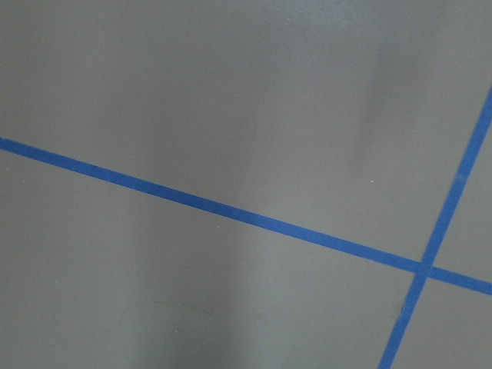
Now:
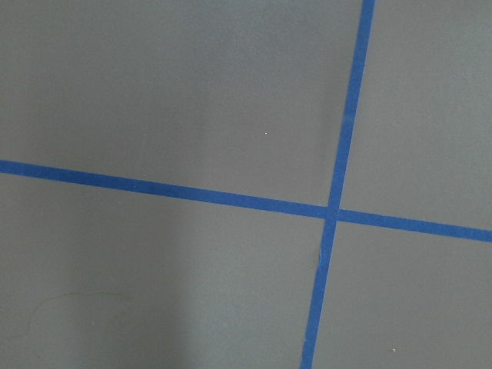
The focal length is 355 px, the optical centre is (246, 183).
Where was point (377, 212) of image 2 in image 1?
[471, 275]
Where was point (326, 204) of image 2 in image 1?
[419, 260]
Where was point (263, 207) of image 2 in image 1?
[354, 253]
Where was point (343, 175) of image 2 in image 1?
[443, 234]
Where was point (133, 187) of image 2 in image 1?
[231, 214]
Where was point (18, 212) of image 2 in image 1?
[123, 221]
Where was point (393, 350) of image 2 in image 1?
out of view
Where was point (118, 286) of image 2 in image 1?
[204, 302]
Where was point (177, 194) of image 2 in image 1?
[272, 227]
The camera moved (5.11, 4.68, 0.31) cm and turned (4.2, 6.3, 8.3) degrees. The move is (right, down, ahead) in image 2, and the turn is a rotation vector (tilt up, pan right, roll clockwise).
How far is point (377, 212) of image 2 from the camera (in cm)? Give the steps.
In image 1: (471, 275)
Lens distortion: small
Corrected for the turn = (471, 275) rotated by (-4.2, -6.3, -8.3) degrees = (435, 267)
Parallax in x = 435 − 377 = 58 px
Pixels from centre = 435 − 246 = 189 px
Depth = (focal length × move right − pixels from centre × move ahead) / parallax = (355 × 5.11 − 189 × 0.31) / 58 = (1814.05 − 58.59) / 58 = 1755.46 / 58 = 30.3 cm
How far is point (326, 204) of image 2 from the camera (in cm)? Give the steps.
In image 1: (419, 260)
Lens distortion: small
Corrected for the turn = (419, 260) rotated by (-4.2, -6.3, -8.3) degrees = (386, 261)
Parallax in x = 386 − 326 = 60 px
Pixels from centre = 386 − 246 = 140 px
Depth = (focal length × move right − pixels from centre × move ahead) / parallax = (355 × 5.11 − 140 × 0.31) / 60 = (1814.05 − 43.4) / 60 = 1770.65 / 60 = 29.5 cm
